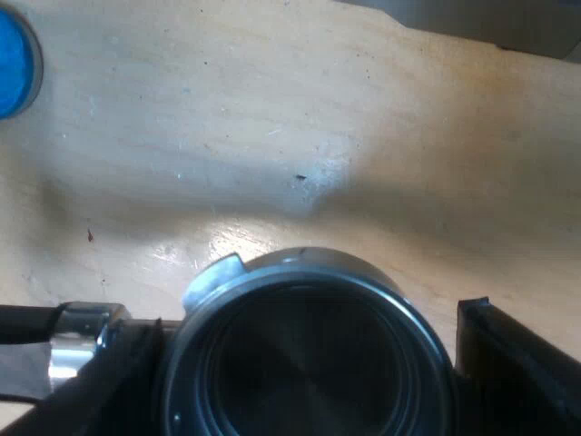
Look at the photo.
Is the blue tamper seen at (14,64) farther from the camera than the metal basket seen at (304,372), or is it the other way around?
The blue tamper
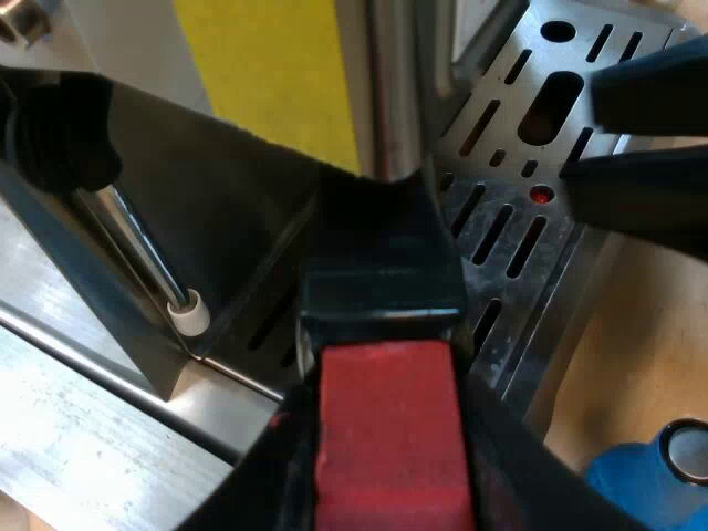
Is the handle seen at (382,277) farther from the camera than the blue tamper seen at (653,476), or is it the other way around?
The blue tamper
